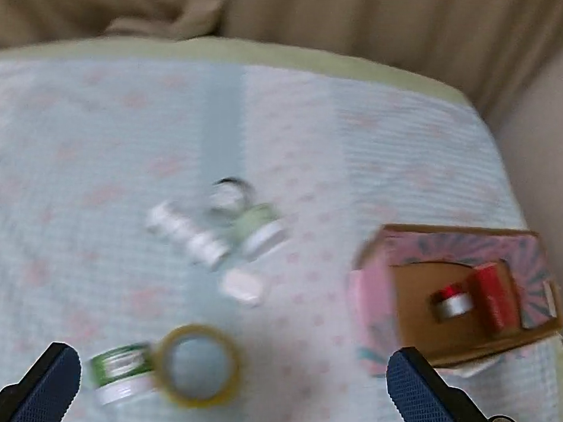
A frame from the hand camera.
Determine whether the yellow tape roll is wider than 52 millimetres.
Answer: yes
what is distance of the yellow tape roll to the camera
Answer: Roughly 441 millimetres.
